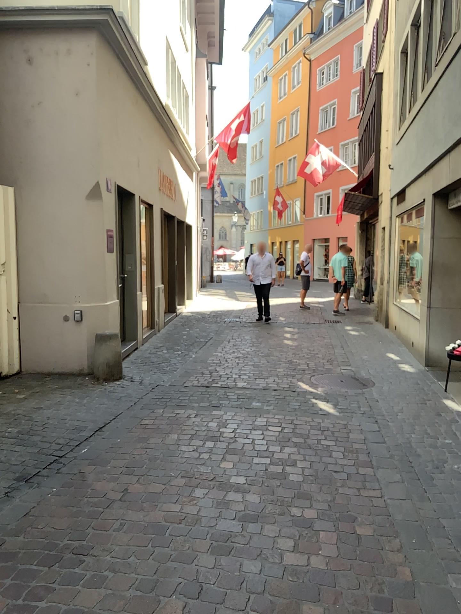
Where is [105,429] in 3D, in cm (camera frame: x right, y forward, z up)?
(-102, 417, -101)

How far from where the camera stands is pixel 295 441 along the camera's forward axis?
3.95 metres

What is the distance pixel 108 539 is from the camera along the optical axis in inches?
99.9

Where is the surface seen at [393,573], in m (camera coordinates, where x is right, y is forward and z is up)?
(0.73, 2.33, -1.21)

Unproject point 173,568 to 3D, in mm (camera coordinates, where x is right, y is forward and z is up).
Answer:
(-262, 2305, -1178)

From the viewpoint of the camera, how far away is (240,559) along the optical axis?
7.83 ft

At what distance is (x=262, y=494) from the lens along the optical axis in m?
3.05

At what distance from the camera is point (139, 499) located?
297 cm

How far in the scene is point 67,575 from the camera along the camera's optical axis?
226 cm

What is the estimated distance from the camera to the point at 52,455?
3.63 m

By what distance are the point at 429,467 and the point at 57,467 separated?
2.51m

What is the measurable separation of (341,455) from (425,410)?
149 centimetres

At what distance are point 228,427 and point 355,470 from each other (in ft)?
3.91

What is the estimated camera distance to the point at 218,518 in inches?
108

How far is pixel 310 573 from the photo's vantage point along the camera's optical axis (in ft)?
7.56
